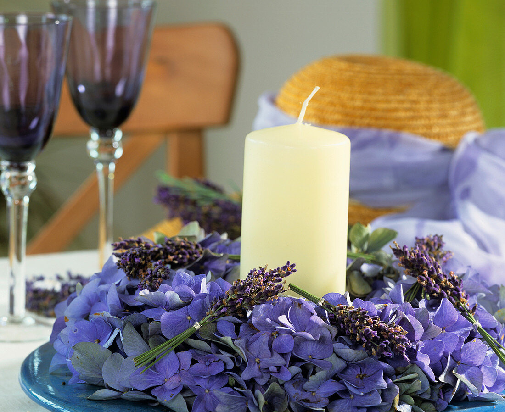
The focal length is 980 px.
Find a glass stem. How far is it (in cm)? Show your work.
Pixel: (105, 174)
Edges: (101, 266), (105, 130)
Size in the image = √((105 - 101)² + (266 - 130)²) = 136 px
Physical size ≈ 11.0 cm
Distance from the camera = focal length · physical size / size in the image = 980 · 11.0 / 136 = 79.3 cm
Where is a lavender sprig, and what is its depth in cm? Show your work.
Pixel: (227, 307)
Edges: (136, 364), (294, 264)
Size in the image = √((294 - 136)² + (364 - 264)²) = 187 px
Physical size ≈ 10.2 cm
Distance from the camera = focal length · physical size / size in the image = 980 · 10.2 / 187 = 53.5 cm
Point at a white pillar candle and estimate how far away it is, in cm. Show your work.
Pixel: (296, 204)
Edges: (305, 289), (313, 92)
Size in the image = √((313 - 305)² + (289 - 92)²) = 197 px
Physical size ≈ 11.4 cm
Distance from the camera = focal length · physical size / size in the image = 980 · 11.4 / 197 = 56.7 cm
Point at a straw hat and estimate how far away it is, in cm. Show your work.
Pixel: (383, 101)
Edges: (281, 89), (481, 115)
Size in the image = √((481 - 281)² + (115 - 89)²) = 202 px
Physical size ≈ 18.6 cm
Distance from the camera = focal length · physical size / size in the image = 980 · 18.6 / 202 = 90.2 cm
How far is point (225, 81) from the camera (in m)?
1.272
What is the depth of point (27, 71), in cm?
64.2
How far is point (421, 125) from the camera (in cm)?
89.4
